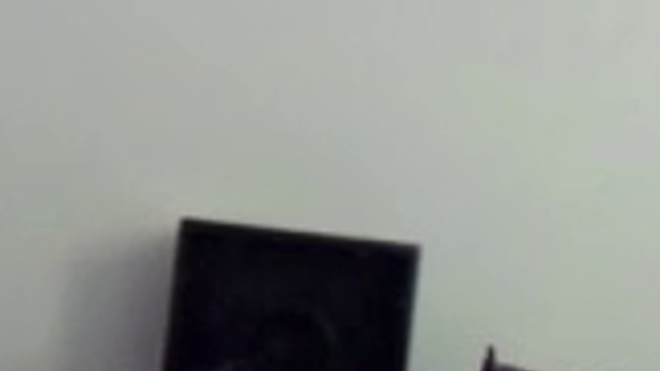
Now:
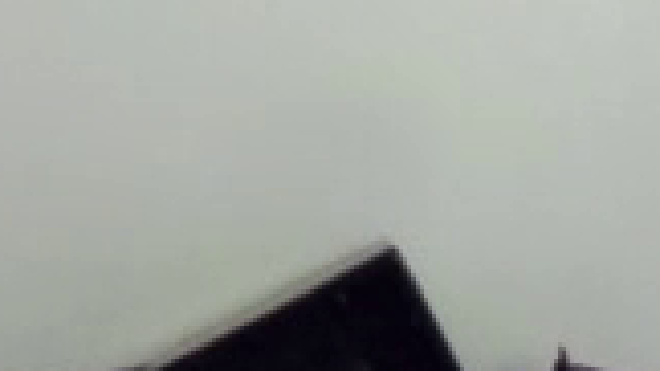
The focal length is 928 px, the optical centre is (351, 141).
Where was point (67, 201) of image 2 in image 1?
out of view
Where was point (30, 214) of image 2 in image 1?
out of view
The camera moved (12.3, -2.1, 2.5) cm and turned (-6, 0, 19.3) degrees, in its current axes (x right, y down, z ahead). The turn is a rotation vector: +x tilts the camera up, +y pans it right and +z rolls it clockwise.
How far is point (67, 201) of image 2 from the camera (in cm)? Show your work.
In image 1: out of view, so can't triangulate
Depth ≈ 11.8 cm
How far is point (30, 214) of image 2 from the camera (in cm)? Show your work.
In image 1: out of view, so can't triangulate
Depth ≈ 11.8 cm
